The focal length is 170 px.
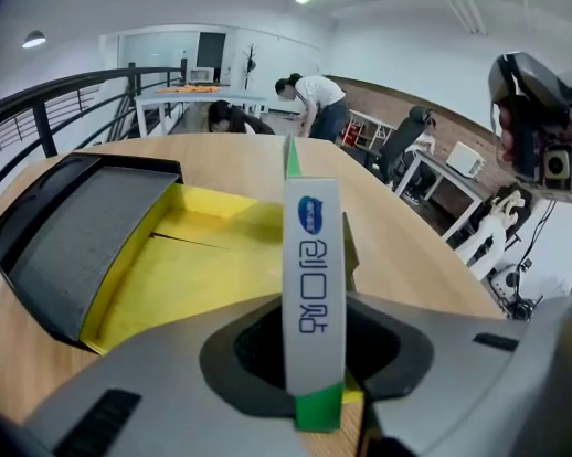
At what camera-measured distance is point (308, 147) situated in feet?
1.680

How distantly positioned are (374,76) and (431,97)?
4.376ft

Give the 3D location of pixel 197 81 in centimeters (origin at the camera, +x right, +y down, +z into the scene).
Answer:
(-162.1, -245.8, 210.2)

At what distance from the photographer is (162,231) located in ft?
0.694

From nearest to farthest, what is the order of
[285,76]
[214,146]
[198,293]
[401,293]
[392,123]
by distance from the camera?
1. [198,293]
2. [401,293]
3. [214,146]
4. [392,123]
5. [285,76]

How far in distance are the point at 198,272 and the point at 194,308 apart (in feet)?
0.140

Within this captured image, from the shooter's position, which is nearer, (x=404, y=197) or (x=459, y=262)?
(x=459, y=262)

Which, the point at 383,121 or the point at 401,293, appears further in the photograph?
the point at 383,121

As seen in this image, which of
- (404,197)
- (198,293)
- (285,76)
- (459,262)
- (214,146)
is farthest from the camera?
(285,76)

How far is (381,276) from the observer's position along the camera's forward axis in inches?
8.86

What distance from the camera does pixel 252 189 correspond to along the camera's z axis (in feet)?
1.024

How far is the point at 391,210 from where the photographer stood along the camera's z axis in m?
0.343

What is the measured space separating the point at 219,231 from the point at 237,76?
16.607ft

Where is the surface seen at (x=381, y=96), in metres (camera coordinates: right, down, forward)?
(1.799, -2.556, 2.323)

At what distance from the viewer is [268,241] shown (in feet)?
0.768

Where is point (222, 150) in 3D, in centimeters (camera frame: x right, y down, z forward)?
(-16.8, -19.7, 39.6)

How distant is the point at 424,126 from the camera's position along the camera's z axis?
926 mm

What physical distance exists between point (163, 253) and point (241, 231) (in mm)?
106

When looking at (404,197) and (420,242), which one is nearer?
(420,242)

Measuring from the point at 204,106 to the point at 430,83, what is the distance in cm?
472.3

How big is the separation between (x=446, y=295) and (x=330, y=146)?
57.3 centimetres

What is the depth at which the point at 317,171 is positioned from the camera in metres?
0.402

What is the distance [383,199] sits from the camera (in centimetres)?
36.9
